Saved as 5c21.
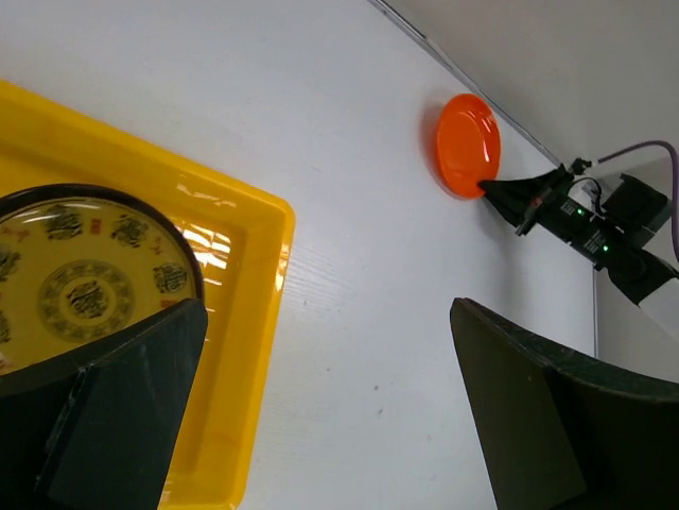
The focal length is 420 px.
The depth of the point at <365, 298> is 471 millimetres.
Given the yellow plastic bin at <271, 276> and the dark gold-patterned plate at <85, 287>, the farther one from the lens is the yellow plastic bin.
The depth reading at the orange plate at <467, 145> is 619 millimetres.
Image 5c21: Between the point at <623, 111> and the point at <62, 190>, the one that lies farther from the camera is the point at <623, 111>.
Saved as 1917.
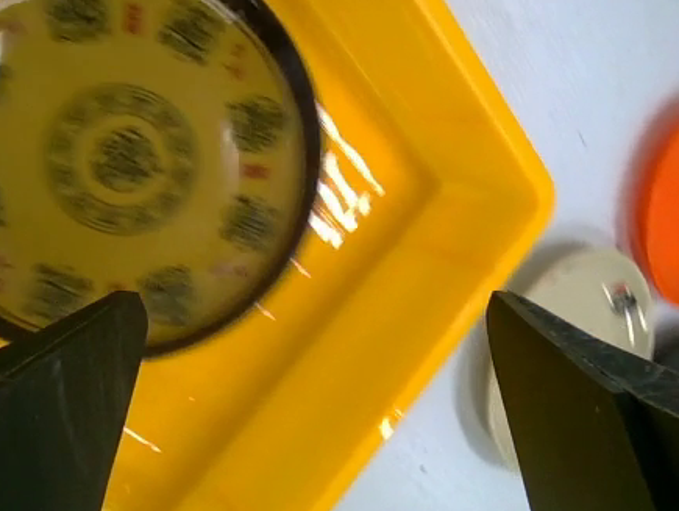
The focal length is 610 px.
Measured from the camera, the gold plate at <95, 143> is 217 millimetres away.
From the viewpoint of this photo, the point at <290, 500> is 247 millimetres away.
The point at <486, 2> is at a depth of 303 millimetres.
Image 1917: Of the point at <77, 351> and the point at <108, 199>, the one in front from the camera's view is the point at <77, 351>.
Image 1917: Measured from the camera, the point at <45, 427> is 100 millimetres away.
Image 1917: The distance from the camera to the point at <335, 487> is 244 millimetres.
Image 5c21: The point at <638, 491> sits 61 millimetres from the camera.
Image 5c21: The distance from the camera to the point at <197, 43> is 385 millimetres.
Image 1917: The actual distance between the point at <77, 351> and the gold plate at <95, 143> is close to 126 millimetres.
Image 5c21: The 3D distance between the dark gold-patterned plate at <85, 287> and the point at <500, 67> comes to 668 millimetres.
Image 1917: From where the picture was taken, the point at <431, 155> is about 289 millimetres away.
